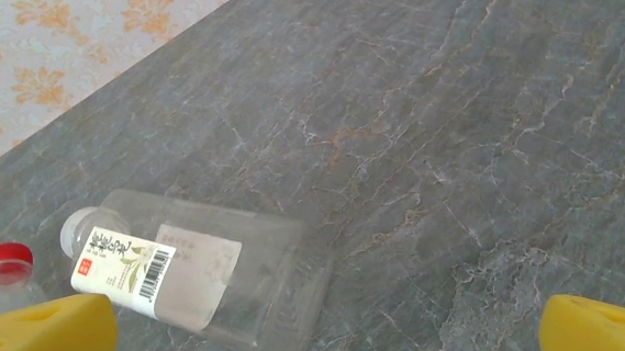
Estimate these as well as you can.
Any idea how wide the bottle near (x=232, y=276) is, in m? Answer in a sentence. The physical width of the bottle near (x=232, y=276) comes out to 0.064 m.
